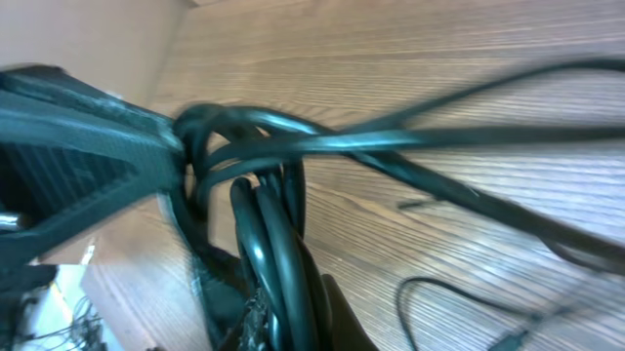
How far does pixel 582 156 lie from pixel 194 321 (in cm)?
57.8

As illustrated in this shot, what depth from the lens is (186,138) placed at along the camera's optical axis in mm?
101

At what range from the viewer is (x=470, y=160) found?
351 mm

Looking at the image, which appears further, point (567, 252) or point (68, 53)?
point (68, 53)

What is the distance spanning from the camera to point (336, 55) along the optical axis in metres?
0.508

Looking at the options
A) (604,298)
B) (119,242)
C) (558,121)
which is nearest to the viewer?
(604,298)

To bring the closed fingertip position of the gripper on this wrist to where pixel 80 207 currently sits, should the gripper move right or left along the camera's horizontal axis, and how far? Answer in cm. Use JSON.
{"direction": "left", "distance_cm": 7.4}

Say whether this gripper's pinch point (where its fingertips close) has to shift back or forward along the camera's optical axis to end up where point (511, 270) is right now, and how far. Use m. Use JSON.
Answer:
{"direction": "forward", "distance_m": 0.208}

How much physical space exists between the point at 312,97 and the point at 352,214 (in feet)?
0.684

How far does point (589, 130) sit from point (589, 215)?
0.082 m

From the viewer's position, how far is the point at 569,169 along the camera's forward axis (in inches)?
11.71

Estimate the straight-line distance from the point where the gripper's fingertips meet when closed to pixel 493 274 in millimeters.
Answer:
288

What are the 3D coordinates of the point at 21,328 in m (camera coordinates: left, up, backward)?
(2.643, -1.419, -2.895)

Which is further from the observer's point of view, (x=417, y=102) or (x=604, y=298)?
(x=417, y=102)

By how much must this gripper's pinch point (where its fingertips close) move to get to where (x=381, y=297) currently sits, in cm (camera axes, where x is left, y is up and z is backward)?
(-8.3, -10.9, -27.2)

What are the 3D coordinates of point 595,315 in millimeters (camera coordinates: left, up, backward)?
(-238, -118, -263)

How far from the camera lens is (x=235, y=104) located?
2.062 feet

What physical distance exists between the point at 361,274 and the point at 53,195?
342 millimetres

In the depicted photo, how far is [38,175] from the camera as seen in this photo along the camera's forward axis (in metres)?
0.100

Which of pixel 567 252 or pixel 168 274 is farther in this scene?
pixel 168 274

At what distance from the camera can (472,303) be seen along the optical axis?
1.031 feet

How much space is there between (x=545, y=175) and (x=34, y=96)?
38.2cm

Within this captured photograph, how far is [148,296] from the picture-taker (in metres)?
0.630

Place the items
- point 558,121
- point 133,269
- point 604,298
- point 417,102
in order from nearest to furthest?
point 604,298 → point 558,121 → point 417,102 → point 133,269

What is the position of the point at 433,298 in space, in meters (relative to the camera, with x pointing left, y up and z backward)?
(-0.131, -0.133, -0.335)

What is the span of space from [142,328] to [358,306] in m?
0.479

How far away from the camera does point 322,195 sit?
0.451m
